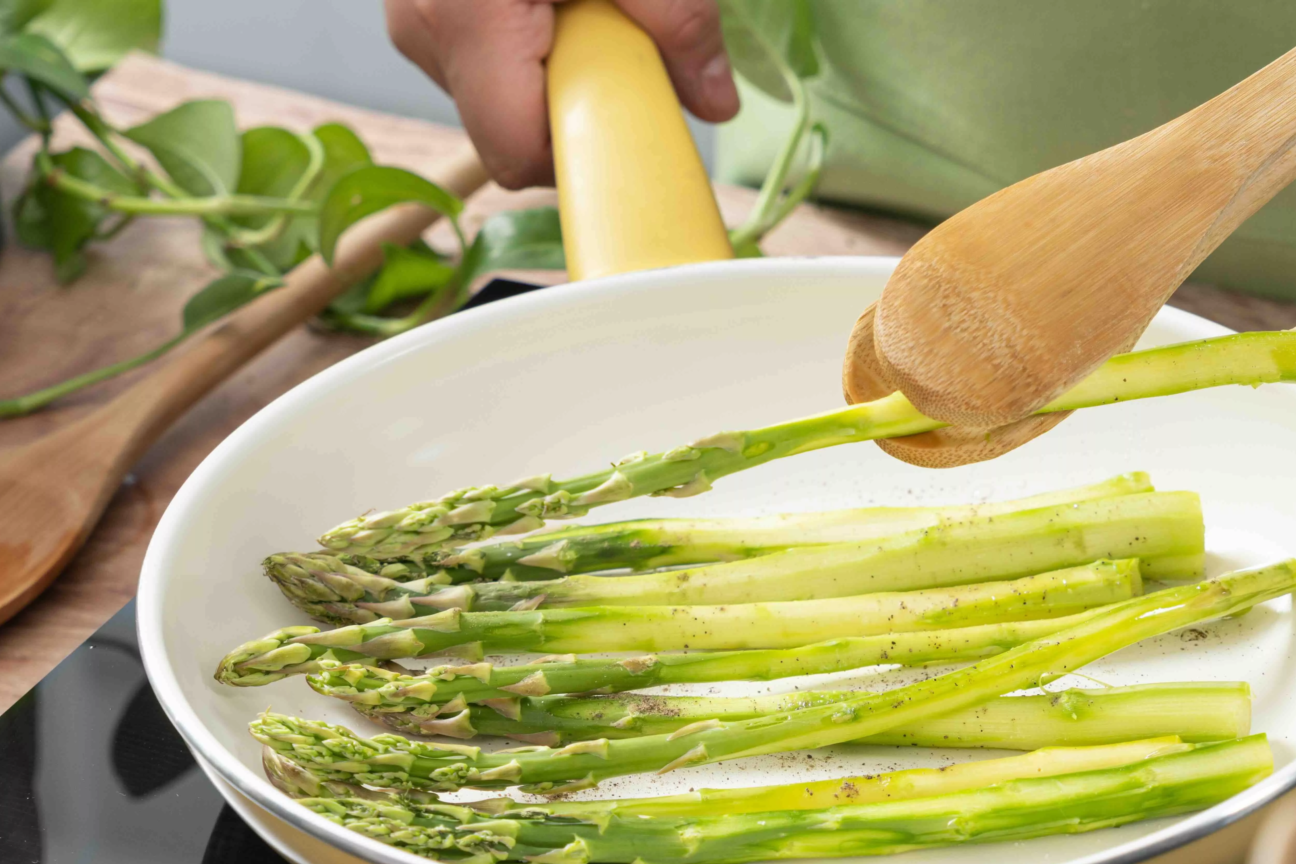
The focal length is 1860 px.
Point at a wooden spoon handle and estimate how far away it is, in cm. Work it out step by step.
Location: (263, 323)
Opposite edges: (74, 438), (482, 166)
Apparent size = √((482 - 74)² + (438 - 166)²) = 490 px
True size ≈ 11.8 cm
Distance = focal length · true size / apparent size = 1860 · 11.8 / 490 = 44.8 cm
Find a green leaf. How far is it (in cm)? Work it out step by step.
Location: (377, 199)
Opposite edges: (319, 213), (453, 194)
Apparent size = √((453 - 319)² + (213 - 194)²) = 135 px
True size ≈ 3.2 cm
Distance = focal length · true size / apparent size = 1860 · 3.2 / 135 = 44.1 cm
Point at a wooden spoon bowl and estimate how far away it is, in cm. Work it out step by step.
Location: (930, 442)
Opposite edges: (843, 368), (1006, 453)
Apparent size = √((1006 - 843)² + (453 - 368)²) = 184 px
True size ≈ 3.4 cm
Distance = focal length · true size / apparent size = 1860 · 3.4 / 184 = 34.4 cm
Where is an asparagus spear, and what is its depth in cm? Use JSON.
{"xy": [839, 426], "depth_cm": 35.2}
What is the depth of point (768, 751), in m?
0.332
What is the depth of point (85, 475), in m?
0.408
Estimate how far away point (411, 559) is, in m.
0.368
